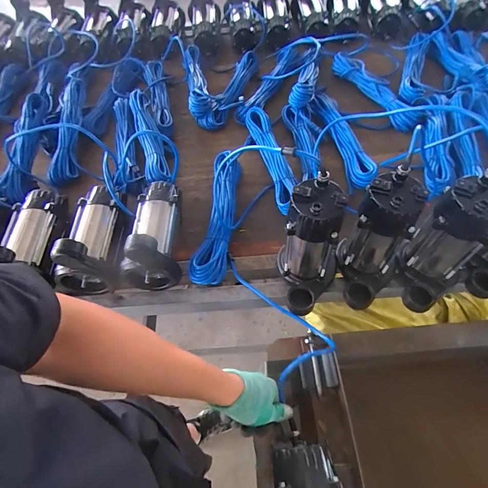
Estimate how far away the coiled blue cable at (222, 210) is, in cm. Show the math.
Opposite edges: (229, 151), (202, 285)
Physical span ~ 31.8 cm
Span in pixels = sqrt((229 - 202)**2 + (285 - 151)**2) = 137 px
Focal length ~ 320 px
Distance = focal length * physical span / span in pixels = 320 * 31.8 / 137 = 74.3 cm
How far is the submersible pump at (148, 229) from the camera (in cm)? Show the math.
Opposite edges: (151, 182), (154, 290)
Physical span ~ 23.0 cm
Span in pixels = sqrt((154 - 151)**2 + (290 - 182)**2) = 108 px
Distance = focal length * physical span / span in pixels = 320 * 23.0 / 108 = 68.1 cm
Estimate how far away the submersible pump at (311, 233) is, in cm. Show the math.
Opposite edges: (327, 171), (294, 314)
Physical span ~ 26.5 cm
Span in pixels = sqrt((327 - 294)**2 + (314 - 171)**2) = 147 px
Distance = focal length * physical span / span in pixels = 320 * 26.5 / 147 = 57.7 cm
